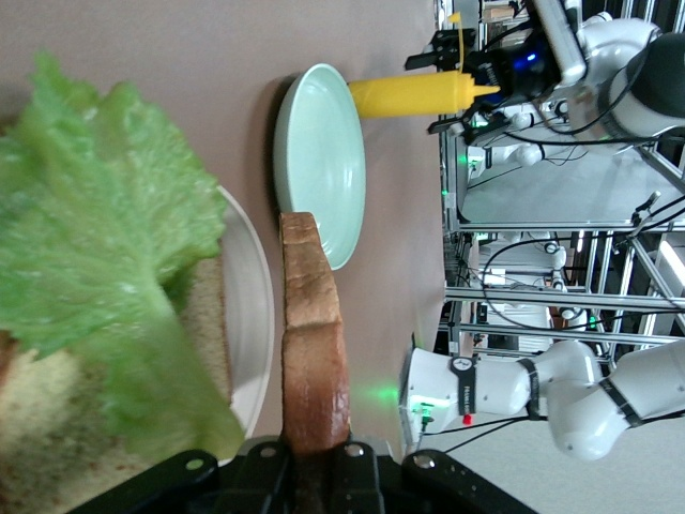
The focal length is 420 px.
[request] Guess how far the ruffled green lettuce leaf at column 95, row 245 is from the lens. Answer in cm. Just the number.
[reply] 15.9
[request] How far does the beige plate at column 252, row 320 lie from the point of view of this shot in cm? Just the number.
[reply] 30.1
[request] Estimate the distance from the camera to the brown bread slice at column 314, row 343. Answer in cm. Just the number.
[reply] 12.5
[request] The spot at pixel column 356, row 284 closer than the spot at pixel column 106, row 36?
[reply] No.
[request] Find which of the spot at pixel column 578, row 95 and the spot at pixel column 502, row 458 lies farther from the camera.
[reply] spot at pixel column 502, row 458
